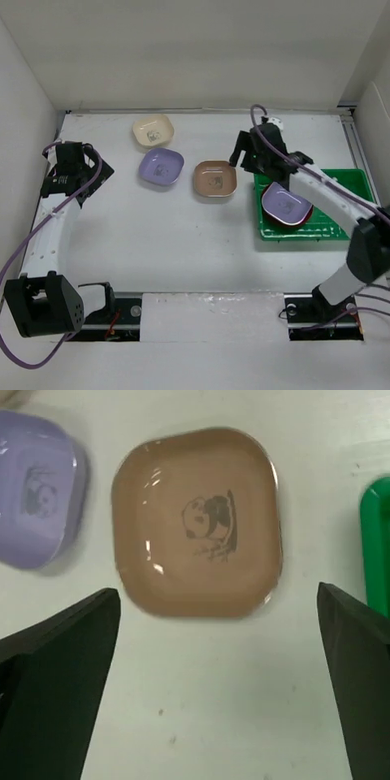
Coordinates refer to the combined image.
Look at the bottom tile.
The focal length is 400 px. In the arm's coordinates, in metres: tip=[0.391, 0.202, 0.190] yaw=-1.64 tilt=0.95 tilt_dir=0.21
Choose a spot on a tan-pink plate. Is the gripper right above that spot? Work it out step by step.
Tan-pink plate: at (198, 522)
Where the gripper would land: (304, 572)
Error right in the picture ≈ -0.088 m
Error up in the picture ≈ 0.043 m
Picture right, in the arm's axes = (cos(yaw), sin(yaw)) = (cos(-1.64), sin(-1.64)) = (-0.069, -0.998)
Picture up, in the arm's axes = (-sin(yaw), cos(yaw)) = (0.998, -0.069)
Move = error right × picture right + error up × picture up = -0.088 × (-0.069, -0.998) + 0.043 × (0.998, -0.069) = (0.049, 0.085) m
New position = tip + move = (0.391, 0.202) + (0.049, 0.085) = (0.440, 0.287) m
Distance to move = √(0.049² + 0.085²) = 0.098 m
Lined up (within 0.02 m)? 0.098 ≥ 0.02, so no
